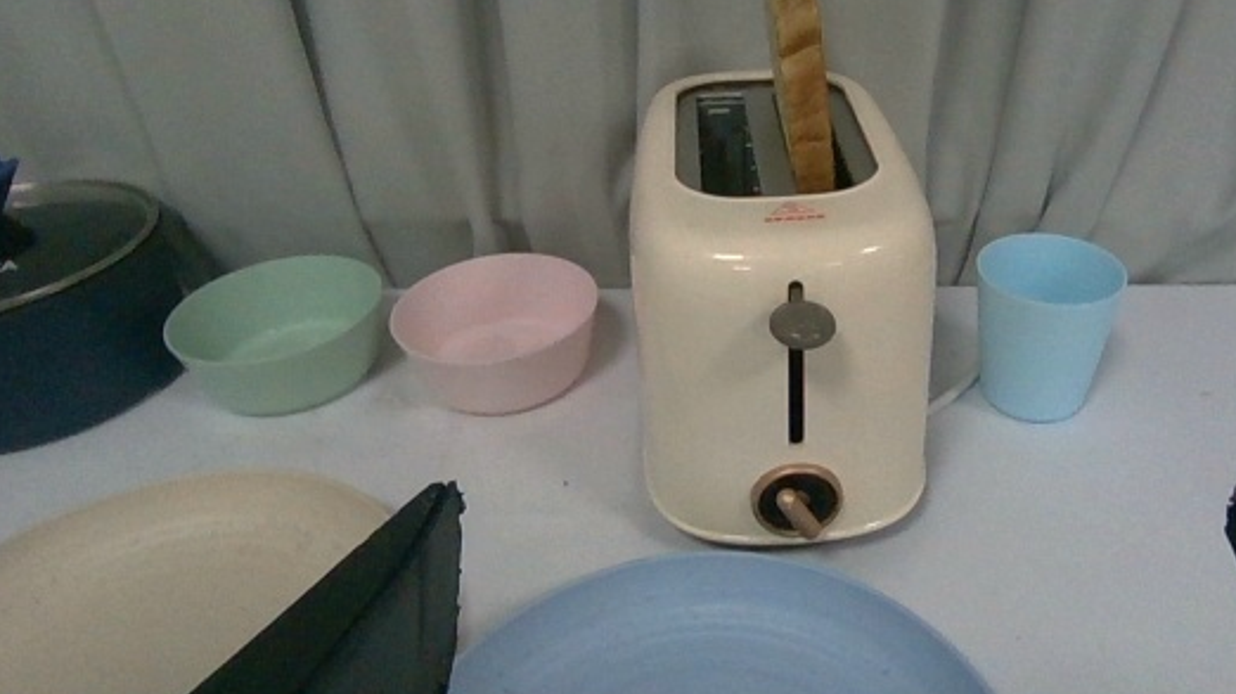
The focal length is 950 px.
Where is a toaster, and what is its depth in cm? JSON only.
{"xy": [782, 301], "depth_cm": 35.7}
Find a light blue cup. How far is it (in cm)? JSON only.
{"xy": [1054, 358], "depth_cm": 47.9}
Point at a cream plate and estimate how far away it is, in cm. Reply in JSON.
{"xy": [119, 602], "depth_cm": 40.6}
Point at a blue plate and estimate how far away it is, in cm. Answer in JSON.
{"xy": [702, 692], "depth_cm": 36.3}
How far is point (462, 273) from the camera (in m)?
0.575
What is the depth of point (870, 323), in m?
0.366
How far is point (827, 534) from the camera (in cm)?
41.3
